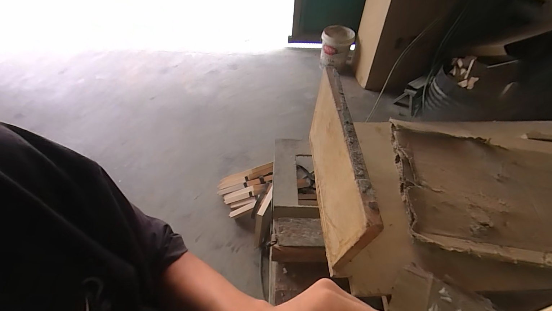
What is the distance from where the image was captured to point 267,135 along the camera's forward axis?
2.105 metres

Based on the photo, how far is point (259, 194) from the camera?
1340 mm

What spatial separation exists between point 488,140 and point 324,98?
438mm

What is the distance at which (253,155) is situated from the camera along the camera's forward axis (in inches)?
74.39

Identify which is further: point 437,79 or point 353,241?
point 437,79

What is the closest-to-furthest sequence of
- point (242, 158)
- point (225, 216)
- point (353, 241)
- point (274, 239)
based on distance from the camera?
1. point (353, 241)
2. point (274, 239)
3. point (225, 216)
4. point (242, 158)

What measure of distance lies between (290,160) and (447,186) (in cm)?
46.6

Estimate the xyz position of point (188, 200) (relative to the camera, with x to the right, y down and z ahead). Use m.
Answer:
(-0.614, 0.318, 1.687)

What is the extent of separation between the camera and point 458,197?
0.498 m

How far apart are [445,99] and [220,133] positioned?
81.37 inches

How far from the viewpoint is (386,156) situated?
0.581 m

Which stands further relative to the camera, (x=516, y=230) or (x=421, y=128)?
(x=421, y=128)

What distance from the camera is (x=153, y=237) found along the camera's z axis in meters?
0.318

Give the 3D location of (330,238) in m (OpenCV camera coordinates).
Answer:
(0.098, 0.150, 0.434)

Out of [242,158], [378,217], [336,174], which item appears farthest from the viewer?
[242,158]

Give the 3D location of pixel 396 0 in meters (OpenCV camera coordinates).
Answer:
(1.095, -1.414, 2.190)

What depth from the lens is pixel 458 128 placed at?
1.999 ft

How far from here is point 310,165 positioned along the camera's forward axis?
179.6 cm

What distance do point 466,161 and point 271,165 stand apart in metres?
1.130

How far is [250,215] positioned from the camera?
4.556 ft

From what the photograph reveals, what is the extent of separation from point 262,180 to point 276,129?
0.792m

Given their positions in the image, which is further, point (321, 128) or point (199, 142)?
point (199, 142)

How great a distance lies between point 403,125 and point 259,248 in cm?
108.1
